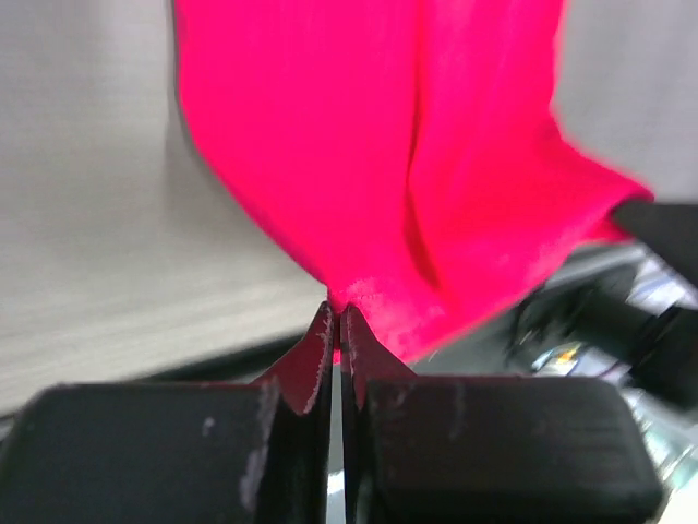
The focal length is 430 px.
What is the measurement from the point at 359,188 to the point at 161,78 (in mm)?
99

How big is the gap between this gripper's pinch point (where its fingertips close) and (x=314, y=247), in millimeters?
66

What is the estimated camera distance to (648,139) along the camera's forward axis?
376 mm

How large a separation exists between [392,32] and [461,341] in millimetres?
221

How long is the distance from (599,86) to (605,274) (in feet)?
0.604

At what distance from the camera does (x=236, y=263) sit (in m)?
0.205

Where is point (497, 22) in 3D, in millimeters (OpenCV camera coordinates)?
(79, -129, 226)

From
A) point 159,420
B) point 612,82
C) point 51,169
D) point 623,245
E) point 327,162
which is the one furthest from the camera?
point 623,245

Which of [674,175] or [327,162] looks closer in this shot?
[327,162]

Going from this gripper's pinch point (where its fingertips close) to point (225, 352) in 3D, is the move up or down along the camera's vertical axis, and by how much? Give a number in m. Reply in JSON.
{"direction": "down", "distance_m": 0.027}

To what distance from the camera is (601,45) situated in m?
0.294

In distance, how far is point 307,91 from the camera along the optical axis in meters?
0.188

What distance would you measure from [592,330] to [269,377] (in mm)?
376

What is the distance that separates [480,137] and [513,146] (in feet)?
0.083

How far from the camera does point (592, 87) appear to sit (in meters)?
0.306

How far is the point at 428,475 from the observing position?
0.030m

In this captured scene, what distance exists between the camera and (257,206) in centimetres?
19.3

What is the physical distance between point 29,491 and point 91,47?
0.162 metres

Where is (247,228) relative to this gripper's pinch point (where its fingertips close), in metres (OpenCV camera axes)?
(-0.045, -0.035, 0.052)

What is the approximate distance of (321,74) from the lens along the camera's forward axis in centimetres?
18.9

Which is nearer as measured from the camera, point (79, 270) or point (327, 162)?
point (79, 270)

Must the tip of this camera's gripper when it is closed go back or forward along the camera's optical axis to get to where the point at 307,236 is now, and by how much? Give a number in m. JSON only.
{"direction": "forward", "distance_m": 0.057}

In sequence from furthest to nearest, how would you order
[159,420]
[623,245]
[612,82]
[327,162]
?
[623,245] → [612,82] → [327,162] → [159,420]

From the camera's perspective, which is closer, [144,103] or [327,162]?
[144,103]

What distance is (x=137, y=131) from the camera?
16.3 cm

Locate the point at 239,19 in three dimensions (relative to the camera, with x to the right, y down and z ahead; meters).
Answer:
(-0.043, -0.095, 0.164)

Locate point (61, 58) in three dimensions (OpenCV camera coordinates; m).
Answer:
(-0.097, -0.069, 0.143)
